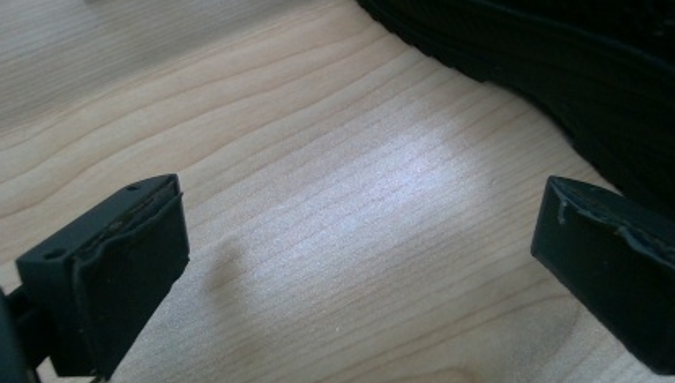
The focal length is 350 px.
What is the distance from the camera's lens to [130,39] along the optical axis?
14.6cm

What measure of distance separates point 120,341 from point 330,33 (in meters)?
0.130

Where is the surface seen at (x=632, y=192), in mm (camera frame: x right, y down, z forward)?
(84, 0, 99)

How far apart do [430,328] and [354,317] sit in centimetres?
2.2

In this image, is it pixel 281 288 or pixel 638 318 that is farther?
pixel 281 288

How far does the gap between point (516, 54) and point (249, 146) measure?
3.74 inches

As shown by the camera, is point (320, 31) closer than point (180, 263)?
No

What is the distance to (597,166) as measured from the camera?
0.120 metres

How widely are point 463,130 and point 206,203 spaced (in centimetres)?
9.3

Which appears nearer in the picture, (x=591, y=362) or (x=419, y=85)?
(x=591, y=362)

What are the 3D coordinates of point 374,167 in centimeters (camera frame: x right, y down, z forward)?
(1.3, -0.8, 12.2)

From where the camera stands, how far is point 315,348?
10.0cm

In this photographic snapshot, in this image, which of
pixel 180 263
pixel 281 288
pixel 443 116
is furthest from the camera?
pixel 443 116

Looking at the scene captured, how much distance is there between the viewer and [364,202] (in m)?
0.117

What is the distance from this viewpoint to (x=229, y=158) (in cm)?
12.4

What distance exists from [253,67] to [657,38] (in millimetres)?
125

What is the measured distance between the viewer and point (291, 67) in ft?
0.457

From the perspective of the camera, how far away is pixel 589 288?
0.072 metres

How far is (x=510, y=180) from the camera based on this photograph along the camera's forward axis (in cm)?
11.9

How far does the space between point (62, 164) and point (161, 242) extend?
0.257 feet

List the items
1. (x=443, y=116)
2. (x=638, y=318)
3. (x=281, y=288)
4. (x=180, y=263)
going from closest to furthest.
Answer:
(x=638, y=318)
(x=180, y=263)
(x=281, y=288)
(x=443, y=116)

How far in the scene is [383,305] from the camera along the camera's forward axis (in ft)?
0.342

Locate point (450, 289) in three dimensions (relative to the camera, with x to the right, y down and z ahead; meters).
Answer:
(0.034, 0.030, 0.106)
